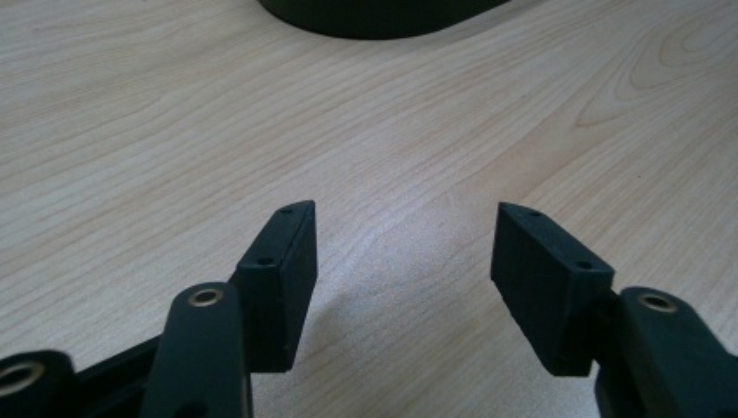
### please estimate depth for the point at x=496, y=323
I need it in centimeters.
Around 11.5 cm.

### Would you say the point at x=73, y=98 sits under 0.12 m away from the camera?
no

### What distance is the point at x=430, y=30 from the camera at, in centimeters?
20.6 cm, roughly.

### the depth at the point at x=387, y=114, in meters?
Its depth is about 0.169 m.

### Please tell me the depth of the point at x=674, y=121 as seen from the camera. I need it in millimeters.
About 169 mm from the camera.

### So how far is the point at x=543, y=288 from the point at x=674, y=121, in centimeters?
Close to 14.8 cm.

